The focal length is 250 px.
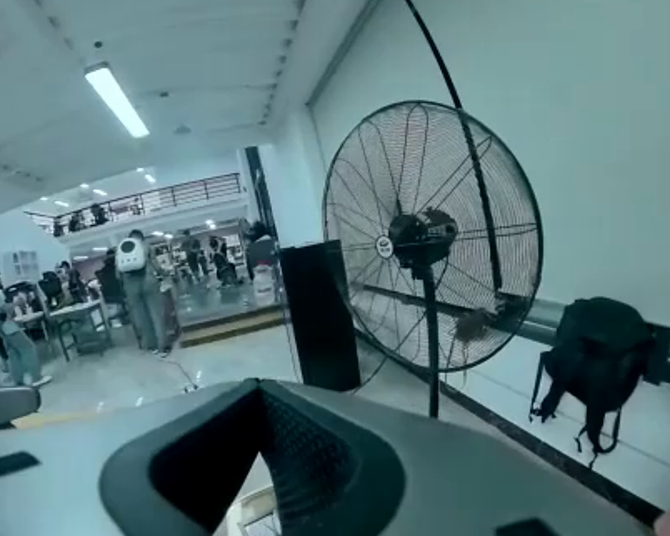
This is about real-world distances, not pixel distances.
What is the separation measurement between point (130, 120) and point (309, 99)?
2.012 meters

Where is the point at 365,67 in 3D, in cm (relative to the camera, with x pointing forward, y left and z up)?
(169.9, -32.9, 154.7)

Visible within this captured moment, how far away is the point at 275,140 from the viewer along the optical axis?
361.0 cm

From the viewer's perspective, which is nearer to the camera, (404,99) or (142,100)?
(404,99)

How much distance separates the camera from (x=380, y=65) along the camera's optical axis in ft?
5.127

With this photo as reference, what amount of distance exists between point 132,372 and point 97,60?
10.616ft

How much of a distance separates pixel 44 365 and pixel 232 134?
15.910 feet

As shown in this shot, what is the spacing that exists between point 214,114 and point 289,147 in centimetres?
114.8

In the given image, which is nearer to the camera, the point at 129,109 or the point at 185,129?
the point at 129,109

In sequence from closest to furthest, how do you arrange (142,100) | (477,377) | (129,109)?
(477,377) < (129,109) < (142,100)

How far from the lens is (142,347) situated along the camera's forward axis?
110.39 inches

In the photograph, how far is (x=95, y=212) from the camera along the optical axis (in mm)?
3340

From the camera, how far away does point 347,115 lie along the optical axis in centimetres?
216.3

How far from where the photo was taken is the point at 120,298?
10.570 feet

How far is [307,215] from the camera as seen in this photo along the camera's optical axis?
318.8cm

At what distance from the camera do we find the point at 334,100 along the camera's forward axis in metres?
2.264

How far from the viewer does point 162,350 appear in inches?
102.62

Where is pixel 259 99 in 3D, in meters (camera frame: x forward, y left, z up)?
(2.833, 0.889, 2.261)

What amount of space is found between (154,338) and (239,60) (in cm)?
348.7

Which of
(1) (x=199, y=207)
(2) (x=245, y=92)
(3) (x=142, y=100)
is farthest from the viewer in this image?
(1) (x=199, y=207)

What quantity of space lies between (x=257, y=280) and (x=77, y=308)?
2.844 meters

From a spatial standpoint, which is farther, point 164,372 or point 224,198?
point 224,198

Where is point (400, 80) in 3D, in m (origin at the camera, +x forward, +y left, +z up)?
(1.476, -0.502, 1.216)
